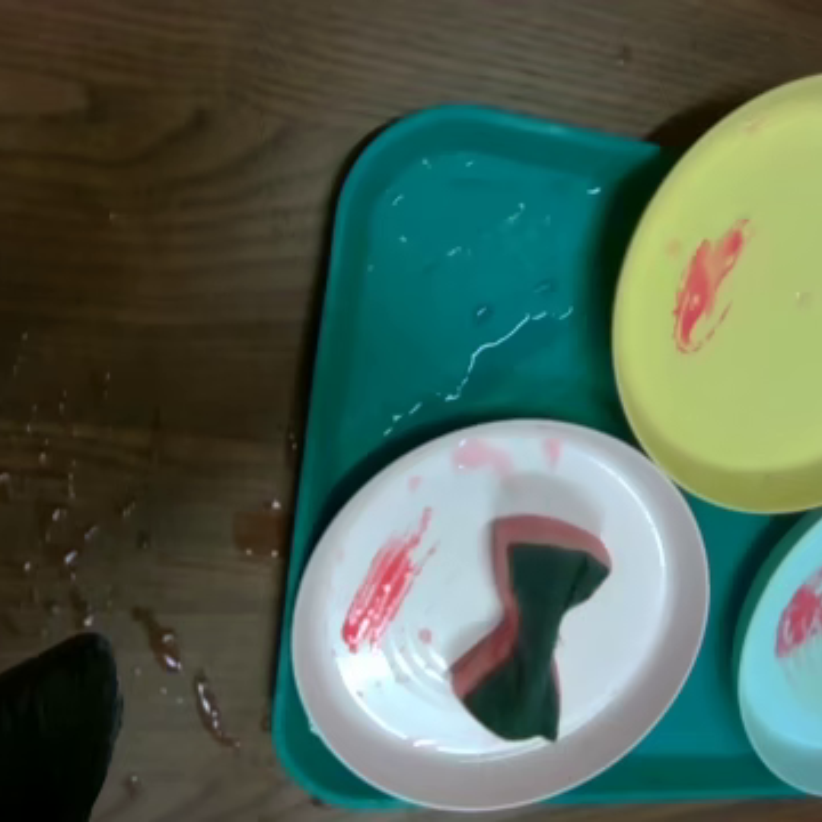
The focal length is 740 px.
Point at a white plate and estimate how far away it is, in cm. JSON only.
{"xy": [526, 466], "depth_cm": 32.4}
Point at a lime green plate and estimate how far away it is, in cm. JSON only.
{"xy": [814, 277], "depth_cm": 32.6}
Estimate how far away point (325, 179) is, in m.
0.28
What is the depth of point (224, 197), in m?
0.27
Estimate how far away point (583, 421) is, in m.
0.33
